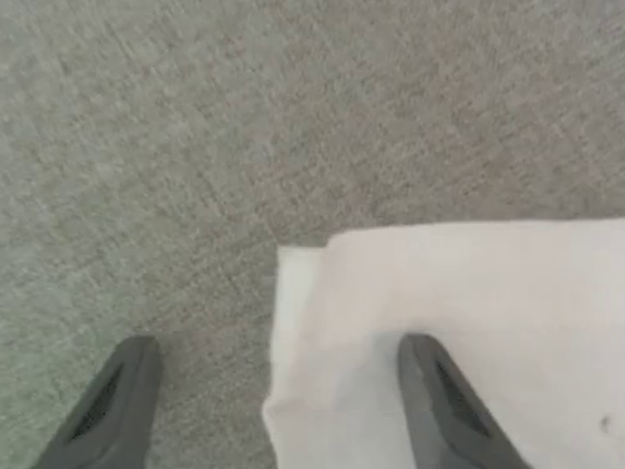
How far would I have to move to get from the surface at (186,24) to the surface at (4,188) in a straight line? 0.044 meters
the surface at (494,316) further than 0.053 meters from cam Yep
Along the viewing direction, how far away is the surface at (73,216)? 0.105 meters
